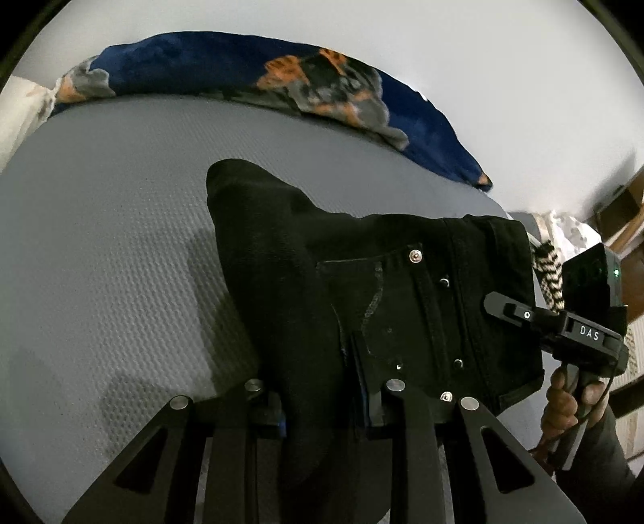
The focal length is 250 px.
depth of the spot at (277, 245) (cm):
12
depth of the spot at (323, 144) (cm):
33
depth of the spot at (308, 98) (cm):
32
depth of the spot at (255, 321) (cm):
11
